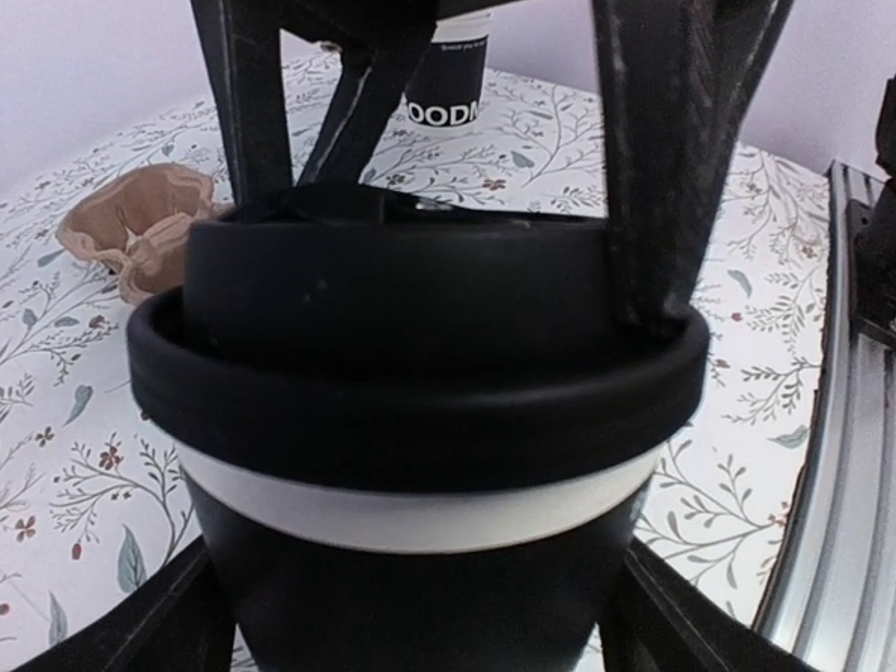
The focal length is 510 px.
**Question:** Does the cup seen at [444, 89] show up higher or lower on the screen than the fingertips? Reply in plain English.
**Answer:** The cup seen at [444, 89] is higher in the frame.

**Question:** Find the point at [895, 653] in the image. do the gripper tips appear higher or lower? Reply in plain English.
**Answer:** The gripper tips are higher in the image.

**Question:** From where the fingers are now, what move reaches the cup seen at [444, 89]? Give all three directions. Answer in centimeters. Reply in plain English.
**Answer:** From the current fingertip position, the cup seen at [444, 89] is reached by moving 2.2 cm right, 7.5 cm up and 38.0 cm forward.

